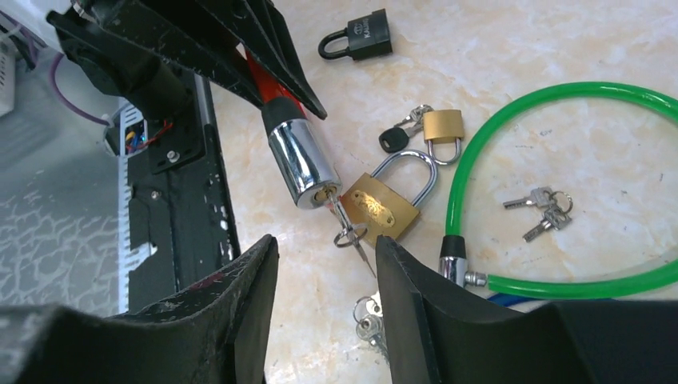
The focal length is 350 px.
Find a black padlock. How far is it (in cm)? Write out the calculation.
Pixel: (368, 34)
Edge pixels: (319, 46), (389, 30)
Apparent span = √((389 - 319)² + (46 - 30)²) = 72 px
Actual span ≈ 8.8 cm
Depth = focal length × actual span / apparent span = 350 × 8.8 / 72 = 42.8 cm
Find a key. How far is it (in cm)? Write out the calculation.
Pixel: (540, 198)
Edge pixels: (504, 206), (552, 194)
Apparent span = √((552 - 504)² + (206 - 194)²) = 49 px
Actual span ≈ 4.0 cm
Depth = focal length × actual span / apparent span = 350 × 4.0 / 49 = 28.6 cm
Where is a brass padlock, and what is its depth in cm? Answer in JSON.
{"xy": [375, 206], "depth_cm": 30.9}
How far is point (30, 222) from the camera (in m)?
0.425
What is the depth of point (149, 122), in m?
0.441
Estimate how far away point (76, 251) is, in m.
0.387
